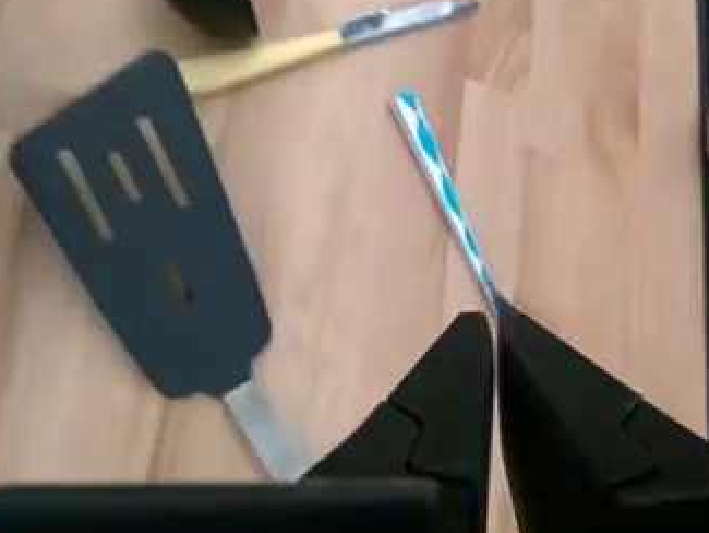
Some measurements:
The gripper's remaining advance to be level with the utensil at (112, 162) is 209 mm.
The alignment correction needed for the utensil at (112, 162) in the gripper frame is 154 mm left and 25 mm down.
